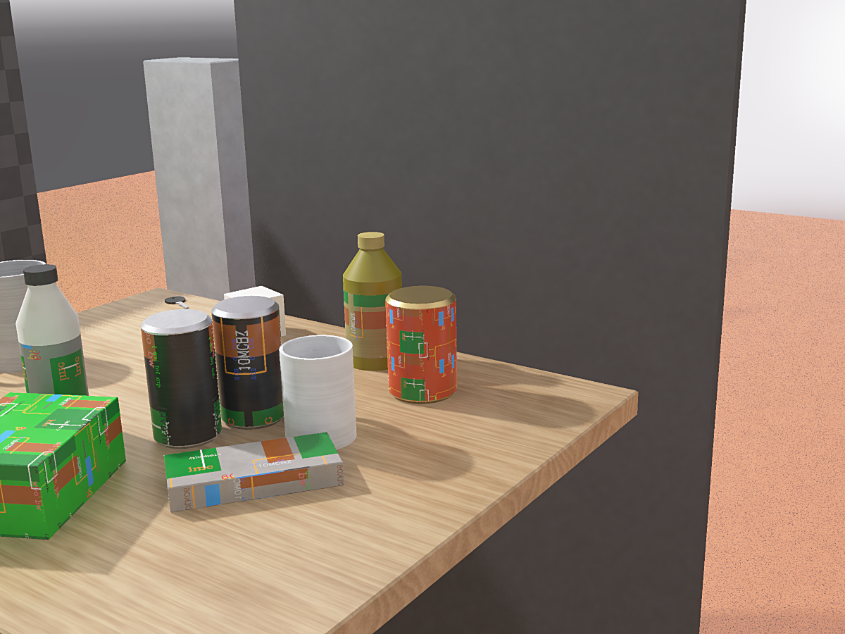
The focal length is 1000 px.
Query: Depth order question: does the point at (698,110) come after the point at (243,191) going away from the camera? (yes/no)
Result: no
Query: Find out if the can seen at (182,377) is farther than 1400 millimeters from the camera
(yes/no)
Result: no
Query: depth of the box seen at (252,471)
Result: 856 millimeters
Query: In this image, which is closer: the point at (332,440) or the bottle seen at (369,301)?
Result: the point at (332,440)
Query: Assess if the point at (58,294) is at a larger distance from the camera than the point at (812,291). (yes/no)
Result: no
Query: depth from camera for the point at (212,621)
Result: 690 millimeters
